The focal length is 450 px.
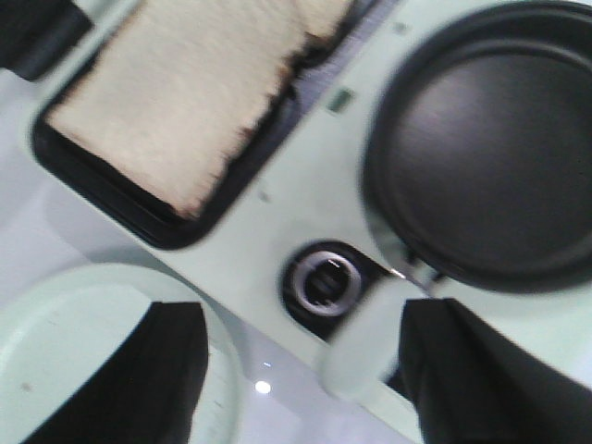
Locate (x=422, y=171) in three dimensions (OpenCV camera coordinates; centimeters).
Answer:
(6.6, -2.2, 24.5)

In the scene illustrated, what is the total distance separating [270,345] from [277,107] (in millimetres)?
148

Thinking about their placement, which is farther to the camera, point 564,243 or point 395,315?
point 564,243

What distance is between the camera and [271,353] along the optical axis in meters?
0.288

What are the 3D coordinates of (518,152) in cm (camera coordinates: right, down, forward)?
(12.1, -3.3, 25.2)

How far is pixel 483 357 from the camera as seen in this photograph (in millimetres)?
83

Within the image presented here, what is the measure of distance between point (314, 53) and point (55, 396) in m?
0.267

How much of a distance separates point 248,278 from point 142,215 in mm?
70

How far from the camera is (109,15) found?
27.4cm

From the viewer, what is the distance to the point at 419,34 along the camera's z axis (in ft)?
0.843

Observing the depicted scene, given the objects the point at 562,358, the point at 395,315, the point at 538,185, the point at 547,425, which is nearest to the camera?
the point at 547,425

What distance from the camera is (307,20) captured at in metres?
0.260

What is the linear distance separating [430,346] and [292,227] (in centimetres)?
16.1

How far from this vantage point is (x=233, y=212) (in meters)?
0.251

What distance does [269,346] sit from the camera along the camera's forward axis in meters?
0.289

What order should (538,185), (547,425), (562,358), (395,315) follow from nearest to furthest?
(547,425), (395,315), (562,358), (538,185)

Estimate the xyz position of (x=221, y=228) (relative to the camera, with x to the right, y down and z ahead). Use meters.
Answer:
(-0.043, 0.009, 0.250)

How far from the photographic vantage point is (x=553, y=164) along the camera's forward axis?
249 millimetres

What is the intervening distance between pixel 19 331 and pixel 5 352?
1.5 centimetres

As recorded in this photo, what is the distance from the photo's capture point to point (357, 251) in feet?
0.770

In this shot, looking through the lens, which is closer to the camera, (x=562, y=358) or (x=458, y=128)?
(x=562, y=358)

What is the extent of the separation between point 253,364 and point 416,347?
0.210m
